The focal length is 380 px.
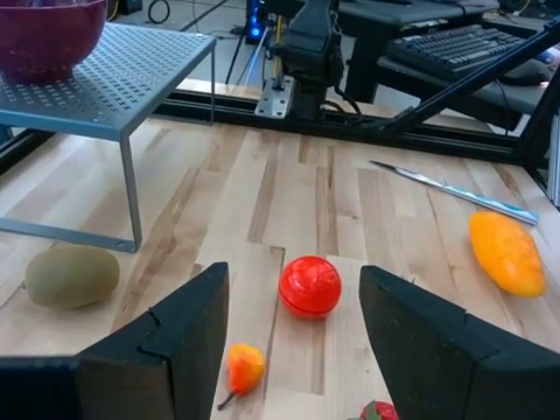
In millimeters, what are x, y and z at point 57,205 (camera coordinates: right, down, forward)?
(-252, -5, 414)

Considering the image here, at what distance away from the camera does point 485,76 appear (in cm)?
54.9

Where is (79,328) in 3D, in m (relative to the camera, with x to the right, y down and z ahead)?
(-0.163, 0.096, 0.297)

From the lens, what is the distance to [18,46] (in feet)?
0.96

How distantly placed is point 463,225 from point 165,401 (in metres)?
0.48

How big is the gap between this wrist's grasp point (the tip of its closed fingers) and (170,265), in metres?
0.28

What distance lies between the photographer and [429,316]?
7.4 cm

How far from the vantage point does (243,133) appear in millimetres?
604

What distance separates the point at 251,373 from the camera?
26.6 centimetres

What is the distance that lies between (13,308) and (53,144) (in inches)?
11.52

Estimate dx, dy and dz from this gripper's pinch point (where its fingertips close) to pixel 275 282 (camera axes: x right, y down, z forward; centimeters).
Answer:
(-0.9, 5.0, 25.4)

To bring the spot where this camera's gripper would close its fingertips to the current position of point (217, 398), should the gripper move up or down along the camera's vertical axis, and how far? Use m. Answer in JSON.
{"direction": "down", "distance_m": 0.116}

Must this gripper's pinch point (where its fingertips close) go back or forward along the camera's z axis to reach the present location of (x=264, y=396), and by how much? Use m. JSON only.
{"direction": "forward", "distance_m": 0.165}

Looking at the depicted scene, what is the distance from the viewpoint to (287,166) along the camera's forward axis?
0.54 m

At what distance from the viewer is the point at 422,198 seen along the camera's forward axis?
1.685 ft

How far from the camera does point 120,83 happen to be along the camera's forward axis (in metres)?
0.37

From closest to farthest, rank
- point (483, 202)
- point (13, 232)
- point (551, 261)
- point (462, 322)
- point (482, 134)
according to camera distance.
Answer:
point (462, 322) < point (13, 232) < point (551, 261) < point (483, 202) < point (482, 134)

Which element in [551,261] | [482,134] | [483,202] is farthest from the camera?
[482,134]

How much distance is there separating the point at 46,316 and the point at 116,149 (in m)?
0.28

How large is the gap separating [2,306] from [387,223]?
40.1 centimetres

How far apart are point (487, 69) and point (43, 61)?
1.807ft

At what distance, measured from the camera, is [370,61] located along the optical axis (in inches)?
33.34

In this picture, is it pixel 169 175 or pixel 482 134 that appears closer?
pixel 169 175

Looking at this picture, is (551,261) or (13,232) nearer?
(13,232)

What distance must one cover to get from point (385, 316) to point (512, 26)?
4.067ft

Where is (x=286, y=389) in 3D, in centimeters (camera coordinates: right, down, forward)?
(0.4, 13.4, 28.2)

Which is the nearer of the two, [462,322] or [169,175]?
[462,322]
